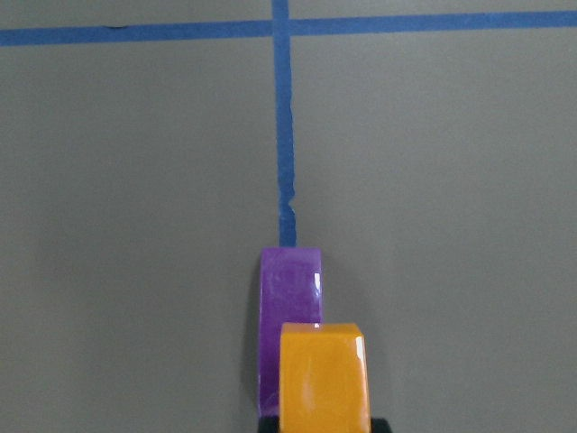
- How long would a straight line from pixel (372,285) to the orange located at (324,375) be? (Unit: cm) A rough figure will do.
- Approximately 9 centimeters.
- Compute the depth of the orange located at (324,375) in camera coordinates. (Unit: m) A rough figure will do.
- Approximately 0.15 meters.
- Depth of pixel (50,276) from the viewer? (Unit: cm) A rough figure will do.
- Approximately 23 centimeters.
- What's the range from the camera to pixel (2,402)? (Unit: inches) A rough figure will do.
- Approximately 9 inches.
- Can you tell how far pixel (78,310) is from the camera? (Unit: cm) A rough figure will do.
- Approximately 23 centimeters.
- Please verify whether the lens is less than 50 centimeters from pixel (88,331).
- Yes.
